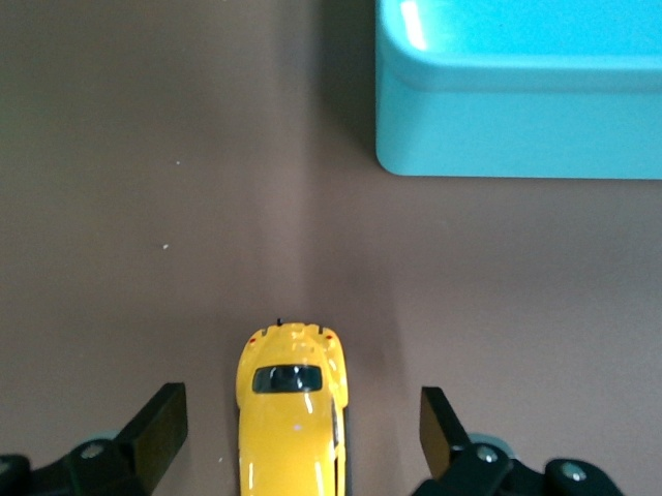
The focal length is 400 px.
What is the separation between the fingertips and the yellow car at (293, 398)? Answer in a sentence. Right now, the yellow car at (293, 398) is 1.6 cm from the gripper tips.
